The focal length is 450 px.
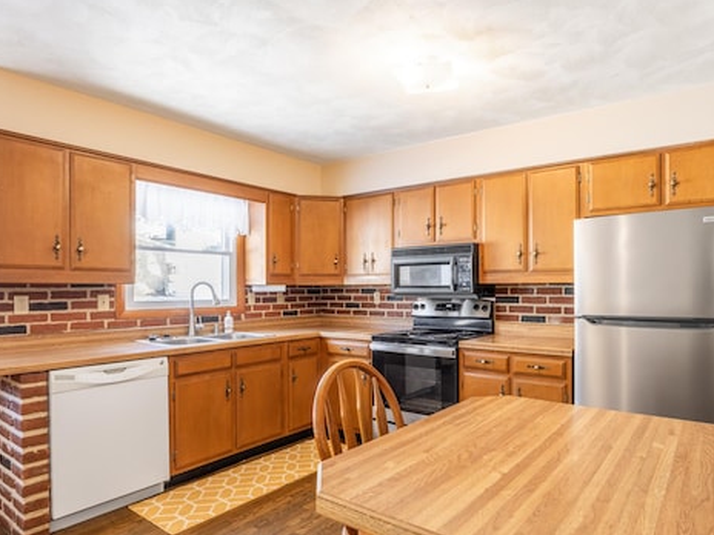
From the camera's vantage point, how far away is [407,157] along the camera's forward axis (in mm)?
3800

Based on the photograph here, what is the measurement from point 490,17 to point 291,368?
106 inches

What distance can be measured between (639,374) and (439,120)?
2.07m

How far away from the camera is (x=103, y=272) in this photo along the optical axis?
2.95 metres

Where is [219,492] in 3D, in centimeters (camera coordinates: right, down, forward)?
(-81, 135, 276)

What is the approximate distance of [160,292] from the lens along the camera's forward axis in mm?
3547

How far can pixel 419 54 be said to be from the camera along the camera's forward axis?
2.25m

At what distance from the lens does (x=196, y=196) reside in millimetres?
3637

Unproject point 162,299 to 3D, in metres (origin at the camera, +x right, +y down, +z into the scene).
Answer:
(-1.42, 0.24, 3.55)

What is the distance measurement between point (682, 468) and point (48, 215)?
3.12 metres

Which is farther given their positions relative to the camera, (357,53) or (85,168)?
(85,168)

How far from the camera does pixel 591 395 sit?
2.35m

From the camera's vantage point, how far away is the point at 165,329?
3464 millimetres

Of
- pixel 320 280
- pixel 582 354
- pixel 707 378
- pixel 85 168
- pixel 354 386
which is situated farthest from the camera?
pixel 320 280

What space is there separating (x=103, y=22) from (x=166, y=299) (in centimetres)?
196

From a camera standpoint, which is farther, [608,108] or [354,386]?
[608,108]

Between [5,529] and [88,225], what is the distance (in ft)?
5.38

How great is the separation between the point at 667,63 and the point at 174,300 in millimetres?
3541

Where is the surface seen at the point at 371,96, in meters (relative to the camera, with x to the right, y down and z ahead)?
(0.10, -1.04, 2.81)

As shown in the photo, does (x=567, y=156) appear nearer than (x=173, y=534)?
No

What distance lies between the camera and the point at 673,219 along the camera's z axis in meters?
2.19

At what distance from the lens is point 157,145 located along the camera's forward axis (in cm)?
327

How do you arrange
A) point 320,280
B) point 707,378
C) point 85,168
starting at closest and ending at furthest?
point 707,378 → point 85,168 → point 320,280
